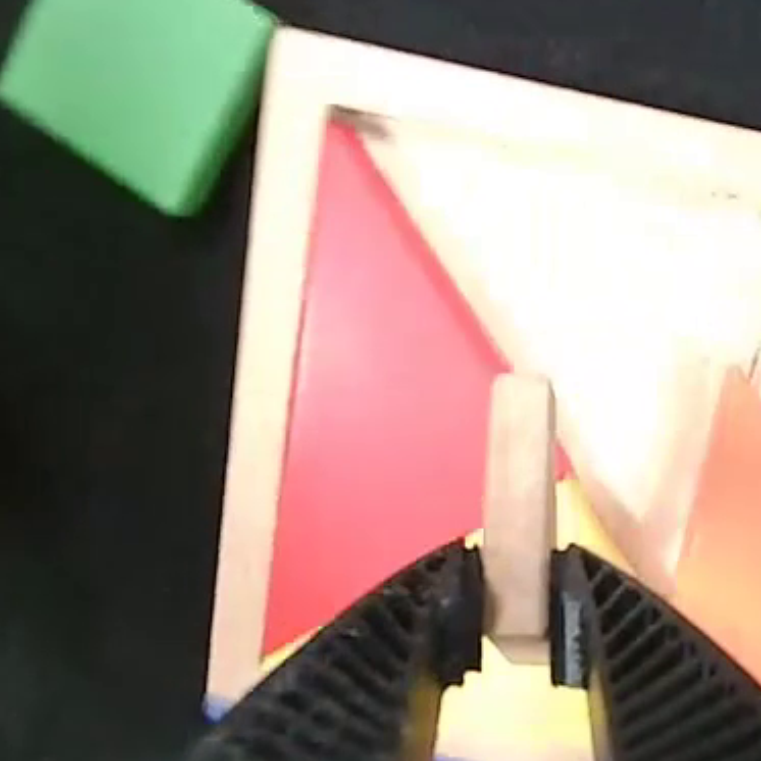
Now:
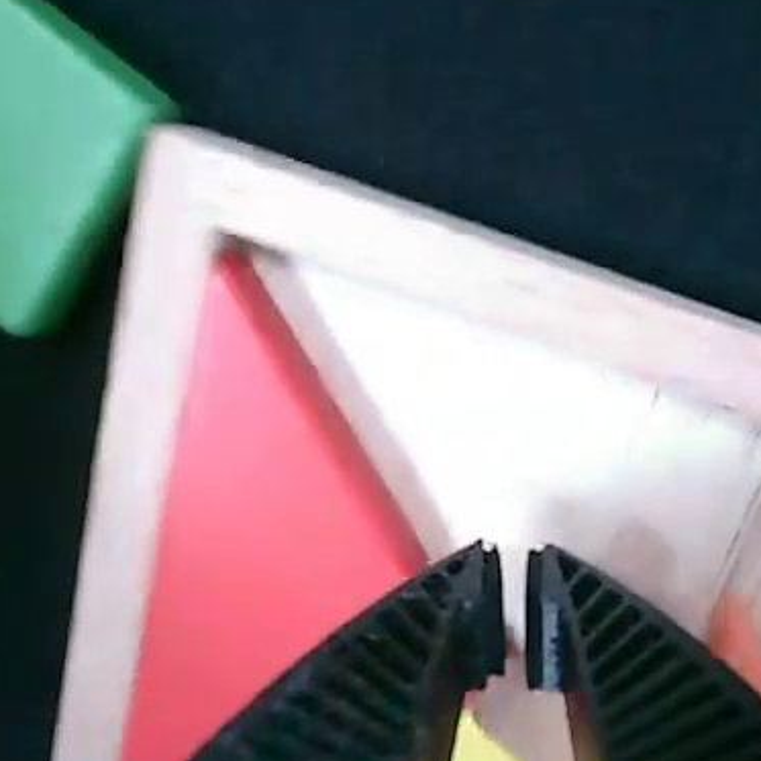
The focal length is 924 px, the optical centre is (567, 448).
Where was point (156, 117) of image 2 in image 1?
[277, 28]
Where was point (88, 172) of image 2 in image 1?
[231, 72]
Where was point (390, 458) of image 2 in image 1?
[473, 288]
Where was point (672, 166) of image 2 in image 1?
[669, 14]
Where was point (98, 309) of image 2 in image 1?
[239, 195]
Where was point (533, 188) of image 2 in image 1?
[563, 48]
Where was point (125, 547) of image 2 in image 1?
[272, 385]
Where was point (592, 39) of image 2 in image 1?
out of view
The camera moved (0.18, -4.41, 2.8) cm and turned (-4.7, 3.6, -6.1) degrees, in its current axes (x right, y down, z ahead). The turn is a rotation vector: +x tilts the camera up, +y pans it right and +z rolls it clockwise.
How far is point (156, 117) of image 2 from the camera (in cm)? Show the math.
Match in image 1: (277, 28)
Lens distortion: small
Corrected for the turn = (277, 28) rotated by (4.7, -3.6, 6.1) degrees = (251, -112)
Shift in y = -112 − 117 = -229 px
Pixels from centre = -112 − 448 = -560 px
Depth = (focal length × move down − pixels from centre × move ahead) ÷ shift = (924 × (-4.41) − (-560) × 2.8) ÷ (-229) = (-4074.84 − (-1568)) ÷ (-229) = -2506.84 ÷ (-229) = 10.9 cm
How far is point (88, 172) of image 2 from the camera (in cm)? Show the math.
Match in image 1: (231, 72)
Lens distortion: small
Corrected for the turn = (231, 72) rotated by (4.7, -3.6, 6.1) degrees = (198, -70)
Shift in y = -70 − 172 = -242 px
Pixels from centre = -70 − 448 = -518 px
Depth = (focal length × move down − pixels from centre × move ahead) ÷ shift = (924 × (-4.41) − (-518) × 2.8) ÷ (-242) = (-4074.84 − (-1450.4)) ÷ (-242) = -2624.44 ÷ (-242) = 10.8 cm
